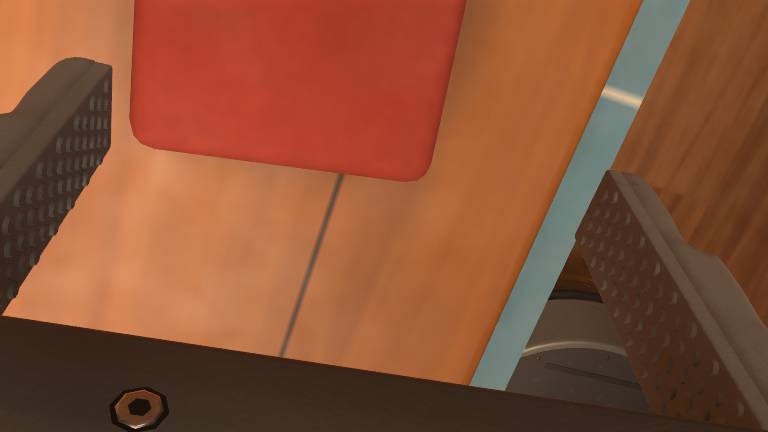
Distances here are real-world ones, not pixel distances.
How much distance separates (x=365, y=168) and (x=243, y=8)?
5.6 centimetres

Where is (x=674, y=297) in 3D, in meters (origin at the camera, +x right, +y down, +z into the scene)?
(0.052, 0.014, 0.120)

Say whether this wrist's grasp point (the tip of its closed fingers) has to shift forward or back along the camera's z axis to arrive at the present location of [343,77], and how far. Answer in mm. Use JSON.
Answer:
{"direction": "forward", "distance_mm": 36}

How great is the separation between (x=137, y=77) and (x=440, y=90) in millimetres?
84

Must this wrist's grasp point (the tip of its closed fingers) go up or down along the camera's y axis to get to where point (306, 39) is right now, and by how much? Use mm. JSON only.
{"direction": "up", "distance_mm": 35}

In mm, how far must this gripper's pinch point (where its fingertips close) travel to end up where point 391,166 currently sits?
49

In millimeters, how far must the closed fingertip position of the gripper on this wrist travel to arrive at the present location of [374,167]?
48

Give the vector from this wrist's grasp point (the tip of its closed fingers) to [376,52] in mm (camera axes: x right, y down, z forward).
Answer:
(2, -32, 35)

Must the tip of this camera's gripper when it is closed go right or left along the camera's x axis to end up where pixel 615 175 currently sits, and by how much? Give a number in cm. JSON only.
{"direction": "right", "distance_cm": 5.7}

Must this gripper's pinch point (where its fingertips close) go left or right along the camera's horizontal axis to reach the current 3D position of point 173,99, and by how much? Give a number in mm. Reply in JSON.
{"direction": "left", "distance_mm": 53}

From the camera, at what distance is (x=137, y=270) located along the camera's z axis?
26.8 centimetres

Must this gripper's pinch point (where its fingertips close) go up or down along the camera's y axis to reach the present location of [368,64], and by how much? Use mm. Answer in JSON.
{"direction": "up", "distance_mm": 29}

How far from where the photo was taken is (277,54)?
0.18m

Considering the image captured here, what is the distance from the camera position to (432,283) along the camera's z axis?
287 mm

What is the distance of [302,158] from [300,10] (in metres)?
0.04

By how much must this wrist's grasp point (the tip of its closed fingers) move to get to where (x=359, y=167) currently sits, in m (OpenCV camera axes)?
(-0.003, -0.001, 0.048)

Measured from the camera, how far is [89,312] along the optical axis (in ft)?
0.89

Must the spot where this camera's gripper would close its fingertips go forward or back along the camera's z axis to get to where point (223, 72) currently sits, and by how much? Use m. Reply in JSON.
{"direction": "forward", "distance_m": 0.032}

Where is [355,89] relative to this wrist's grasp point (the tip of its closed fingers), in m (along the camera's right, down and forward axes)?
(-0.004, -0.023, 0.038)

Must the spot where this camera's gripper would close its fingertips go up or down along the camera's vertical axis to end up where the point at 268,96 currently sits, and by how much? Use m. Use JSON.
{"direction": "up", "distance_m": 0.020}
